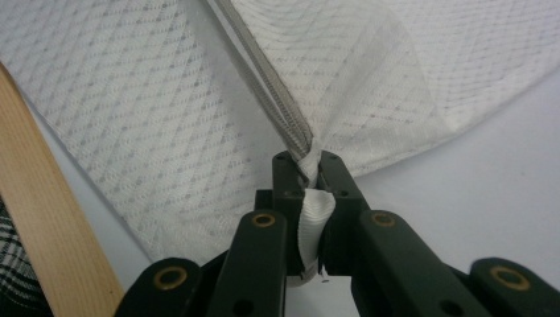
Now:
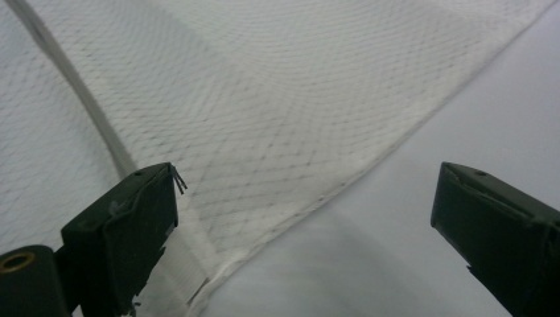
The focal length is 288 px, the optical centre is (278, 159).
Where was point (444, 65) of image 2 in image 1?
[545, 40]
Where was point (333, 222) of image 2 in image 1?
[423, 181]
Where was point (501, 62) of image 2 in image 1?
out of view
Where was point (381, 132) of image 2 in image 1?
[474, 100]
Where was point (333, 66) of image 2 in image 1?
[429, 26]
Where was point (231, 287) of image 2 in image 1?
hidden
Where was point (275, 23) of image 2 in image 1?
out of view
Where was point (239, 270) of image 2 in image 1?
hidden
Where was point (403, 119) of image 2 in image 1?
[497, 90]
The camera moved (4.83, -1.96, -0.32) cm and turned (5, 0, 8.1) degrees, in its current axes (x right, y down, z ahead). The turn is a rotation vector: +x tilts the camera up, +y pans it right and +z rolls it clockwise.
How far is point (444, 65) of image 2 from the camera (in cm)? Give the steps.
Same point in image 1: (545, 40)
Lens distortion: small
Without the rotation = (545, 40) rotated by (-5, 0, -8.1) degrees = (518, 34)
Shift in x = 518 - 444 = 74 px
Pixels from centre = 518 - 278 = 240 px
Depth = (focal length × move right - pixels from centre × move ahead) / shift = (288 × 4.83 - 240 × (-0.32)) / 74 = (1391.04 - (-76.8)) / 74 = 1467.84 / 74 = 19.8 cm
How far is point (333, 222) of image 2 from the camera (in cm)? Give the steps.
Same point in image 1: (423, 181)
Lens distortion: small
Without the rotation = (423, 181) rotated by (-5, 0, -8.1) degrees = (428, 186)
Shift in x = 428 - 333 = 95 px
Pixels from centre = 428 - 278 = 150 px
Depth = (focal length × move right - pixels from centre × move ahead) / shift = (288 × 4.83 - 150 × (-0.32)) / 95 = (1391.04 - (-48)) / 95 = 1439.04 / 95 = 15.1 cm
